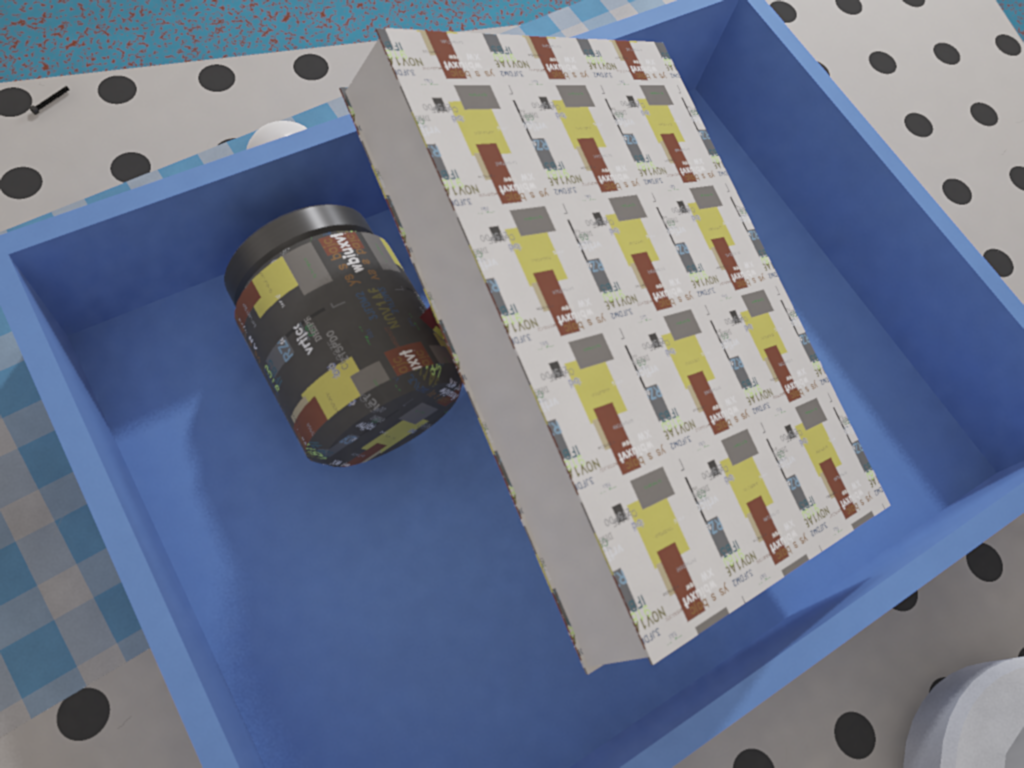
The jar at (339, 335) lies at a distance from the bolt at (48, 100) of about 24.5 cm.
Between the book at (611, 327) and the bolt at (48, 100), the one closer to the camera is the book.
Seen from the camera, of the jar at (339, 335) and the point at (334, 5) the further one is the point at (334, 5).
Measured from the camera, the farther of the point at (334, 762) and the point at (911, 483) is the point at (911, 483).
